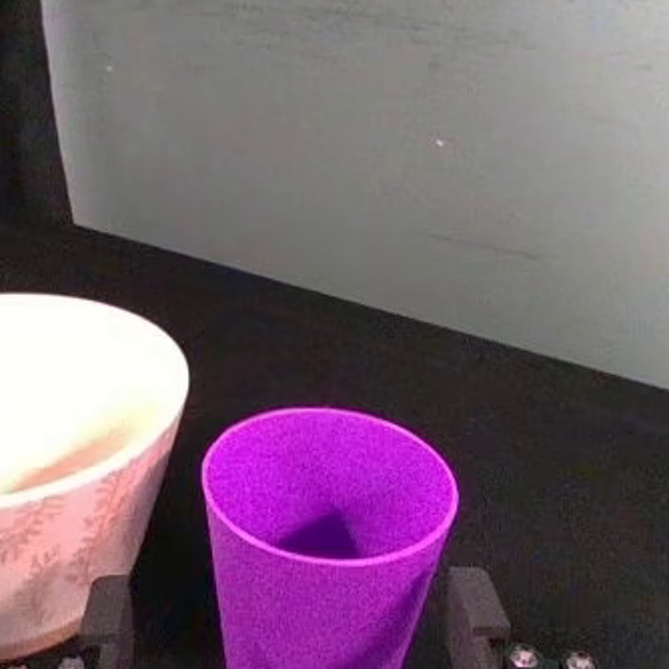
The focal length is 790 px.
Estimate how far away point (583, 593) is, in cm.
27.9
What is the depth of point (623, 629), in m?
0.264
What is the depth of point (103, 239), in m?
0.581
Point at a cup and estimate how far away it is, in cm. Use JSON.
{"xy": [331, 505], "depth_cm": 23.3}
